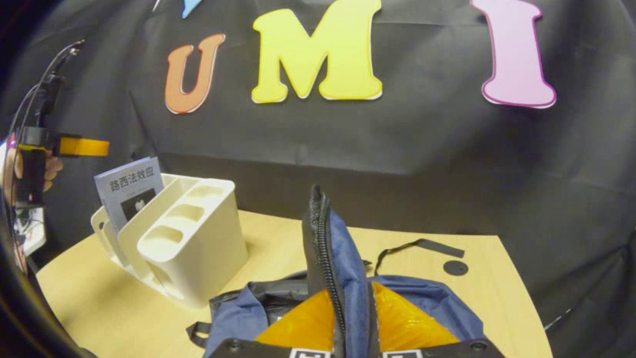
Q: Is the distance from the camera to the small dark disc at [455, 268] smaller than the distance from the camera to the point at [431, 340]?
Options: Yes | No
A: No
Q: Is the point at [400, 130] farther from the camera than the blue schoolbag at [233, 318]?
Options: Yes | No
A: Yes
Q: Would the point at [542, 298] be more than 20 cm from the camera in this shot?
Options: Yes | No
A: Yes
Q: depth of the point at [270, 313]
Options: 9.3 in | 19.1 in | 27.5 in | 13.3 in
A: 13.3 in
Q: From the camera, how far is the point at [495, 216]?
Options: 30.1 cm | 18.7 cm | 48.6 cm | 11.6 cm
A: 48.6 cm
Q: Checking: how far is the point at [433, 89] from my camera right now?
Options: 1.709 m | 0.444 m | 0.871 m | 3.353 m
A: 0.444 m
